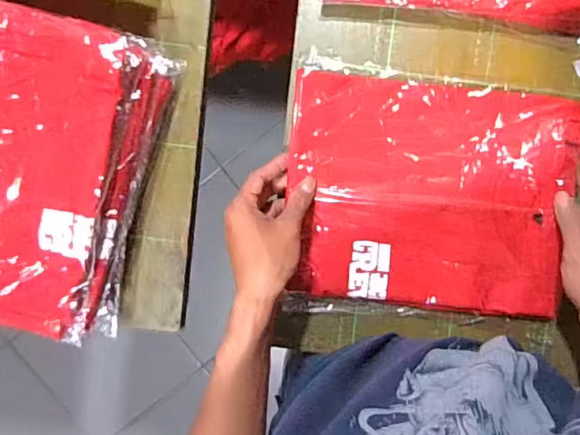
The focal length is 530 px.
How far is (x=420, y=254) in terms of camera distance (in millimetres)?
534

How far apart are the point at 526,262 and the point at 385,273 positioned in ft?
0.469

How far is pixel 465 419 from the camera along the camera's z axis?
0.297 m

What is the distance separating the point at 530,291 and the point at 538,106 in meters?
0.185

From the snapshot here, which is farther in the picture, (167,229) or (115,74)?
(167,229)

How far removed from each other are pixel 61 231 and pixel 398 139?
1.103 ft

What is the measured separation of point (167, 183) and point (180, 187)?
15 millimetres

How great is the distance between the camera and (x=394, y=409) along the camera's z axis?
33.7 centimetres

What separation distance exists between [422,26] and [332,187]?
18.6 cm

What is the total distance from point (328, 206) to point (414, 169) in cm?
9.5

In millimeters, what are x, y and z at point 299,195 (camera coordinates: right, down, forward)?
(12, -21, 520)

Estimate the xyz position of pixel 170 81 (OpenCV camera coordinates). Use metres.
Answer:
(-0.117, -0.137, 0.569)

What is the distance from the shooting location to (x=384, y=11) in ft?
1.765

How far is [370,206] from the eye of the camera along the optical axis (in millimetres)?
540

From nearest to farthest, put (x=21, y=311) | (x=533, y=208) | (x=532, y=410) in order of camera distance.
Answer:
(x=532, y=410) → (x=533, y=208) → (x=21, y=311)

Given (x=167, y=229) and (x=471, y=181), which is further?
(x=167, y=229)

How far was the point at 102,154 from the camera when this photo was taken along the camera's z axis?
518 millimetres

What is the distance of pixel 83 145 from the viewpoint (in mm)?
522

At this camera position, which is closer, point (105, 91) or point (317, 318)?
point (105, 91)

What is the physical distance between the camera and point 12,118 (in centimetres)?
54.4

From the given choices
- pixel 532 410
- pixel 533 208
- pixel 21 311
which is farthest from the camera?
pixel 21 311

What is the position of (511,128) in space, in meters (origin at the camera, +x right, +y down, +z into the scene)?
(0.221, -0.088, 0.506)

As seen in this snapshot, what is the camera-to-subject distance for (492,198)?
50.8 centimetres
